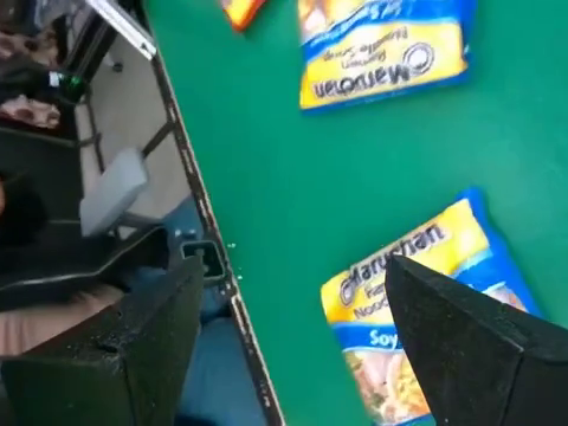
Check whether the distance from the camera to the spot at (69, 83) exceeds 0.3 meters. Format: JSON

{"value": true}

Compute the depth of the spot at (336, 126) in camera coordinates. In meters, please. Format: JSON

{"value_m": 0.316}

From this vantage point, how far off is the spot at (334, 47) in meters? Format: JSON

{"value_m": 0.268}

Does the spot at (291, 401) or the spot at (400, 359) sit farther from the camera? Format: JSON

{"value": "spot at (291, 401)"}

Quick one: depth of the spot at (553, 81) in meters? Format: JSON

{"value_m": 0.223}

